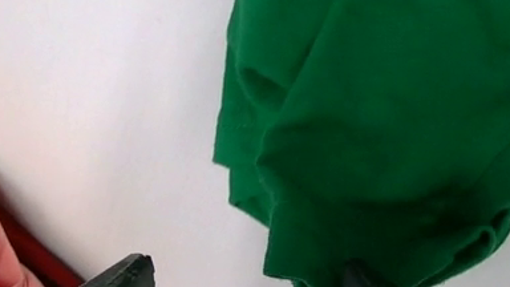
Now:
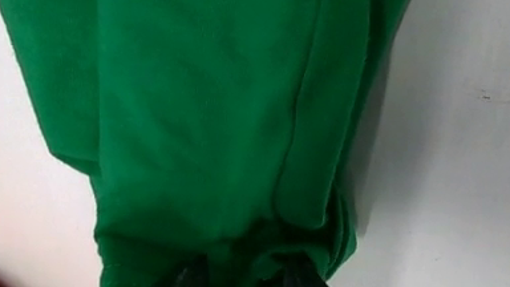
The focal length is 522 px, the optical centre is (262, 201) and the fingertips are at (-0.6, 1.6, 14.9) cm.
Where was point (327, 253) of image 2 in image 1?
[488, 245]
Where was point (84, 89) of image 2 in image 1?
[311, 9]
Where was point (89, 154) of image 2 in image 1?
[283, 79]
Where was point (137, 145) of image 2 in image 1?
[348, 89]
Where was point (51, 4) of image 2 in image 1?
out of view
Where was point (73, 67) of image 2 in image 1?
out of view
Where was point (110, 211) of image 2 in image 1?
[280, 139]
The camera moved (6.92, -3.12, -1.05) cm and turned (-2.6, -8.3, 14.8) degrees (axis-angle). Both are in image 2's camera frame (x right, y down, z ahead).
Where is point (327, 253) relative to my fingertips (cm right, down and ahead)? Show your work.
Same point in image 1: (488, 245)
Lens distortion: small
Corrected for the turn = (488, 245) rotated by (2.6, 8.3, -14.8) degrees = (585, 150)
Disparity in x = 585 - 327 = 258 px
Pixels from centre = 585 - 262 = 323 px
Depth = (focal length · move right - pixels from centre · move ahead) / disparity = (522 · 6.92 - 323 · (-1.05)) / 258 = (3612.24 - (-339.15)) / 258 = 3951.39 / 258 = 15.3 cm
Right of the camera = (x - centre x) · depth / focal length = (327 - 262) · 15.3 / 522 = 1.9 cm
Down from the camera = (y - centre y) · depth / focal length = (253 - 201) · 15.3 / 522 = 1.5 cm
From the fingertips = (right, down, depth) - fingertips = (1.9, 1.5, 15.3) - (-0.6, 1.6, 14.9) = (2.5, -0.1, 0.4) cm
Is that point where the fingertips would close? maybe
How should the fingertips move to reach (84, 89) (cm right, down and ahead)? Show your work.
Same point in image 1: (311, 9)
Lens distortion: small
Corrected for the turn = (311, 9) rotated by (2.6, 8.3, -14.8) degrees = (333, -38)
Disparity in x = 333 - 84 = 249 px
Pixels from centre = 333 - 262 = 71 px
Depth = (focal length · move right - pixels from centre · move ahead) / disparity = (522 · 6.92 - 71 · (-1.05)) / 249 = (3612.24 - (-74.55)) / 249 = 3686.79 / 249 = 14.8 cm
Right of the camera = (x - centre x) · depth / focal length = (84 - 262) · 14.8 / 522 = -5.0 cm
Down from the camera = (y - centre y) · depth / focal length = (89 - 201) · 14.8 / 522 = -3.2 cm
From the fingertips = (right, down, depth) - fingertips = (-5.0, -3.2, 14.8) - (-0.6, 1.6, 14.9) = (-4.4, -4.8, -0.1) cm
Is that point where the fingertips would close? no
